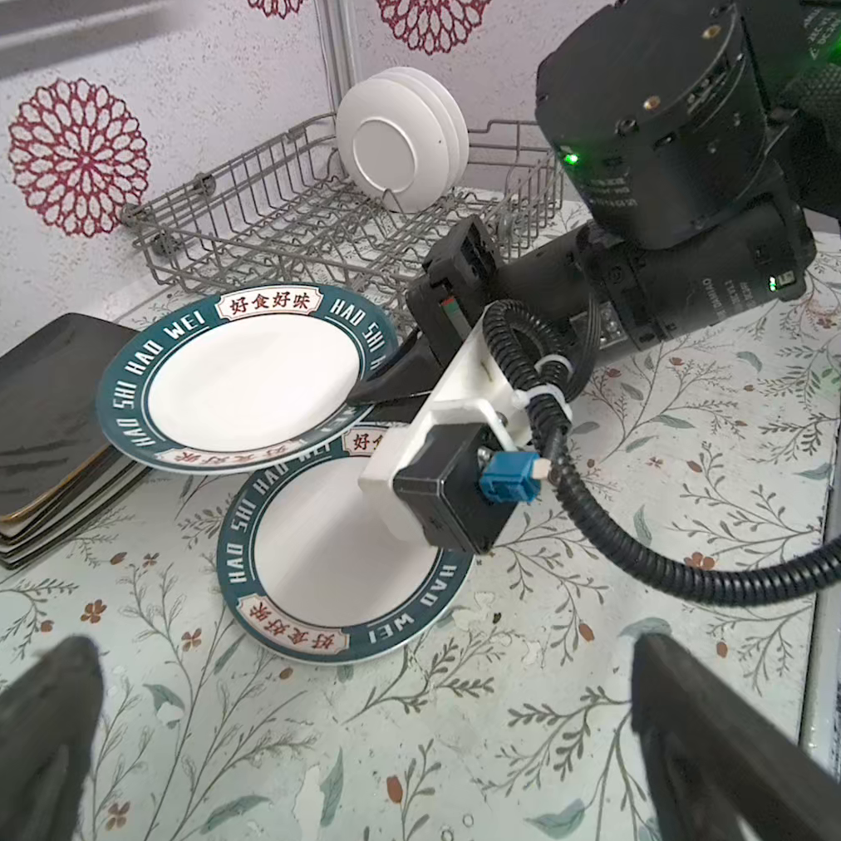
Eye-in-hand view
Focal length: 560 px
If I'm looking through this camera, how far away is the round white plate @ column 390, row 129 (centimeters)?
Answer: 68.6
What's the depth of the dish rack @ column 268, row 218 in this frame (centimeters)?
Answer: 86.6
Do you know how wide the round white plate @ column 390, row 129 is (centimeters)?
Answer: 16.8
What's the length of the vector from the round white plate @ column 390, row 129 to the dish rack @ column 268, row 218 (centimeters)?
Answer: 26.5
